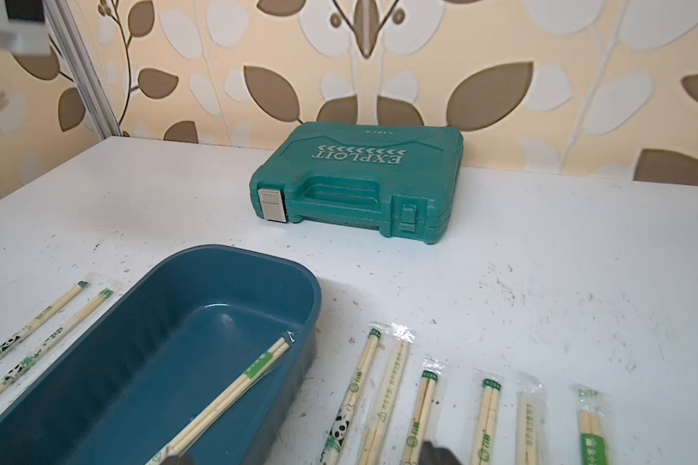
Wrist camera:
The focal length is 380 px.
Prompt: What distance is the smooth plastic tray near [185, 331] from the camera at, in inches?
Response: 14.5 in

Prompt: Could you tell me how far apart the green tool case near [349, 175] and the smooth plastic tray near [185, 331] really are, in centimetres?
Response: 25.0 cm

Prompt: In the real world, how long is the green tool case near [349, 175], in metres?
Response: 0.237 m

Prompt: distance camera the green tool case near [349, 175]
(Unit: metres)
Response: 0.452 m

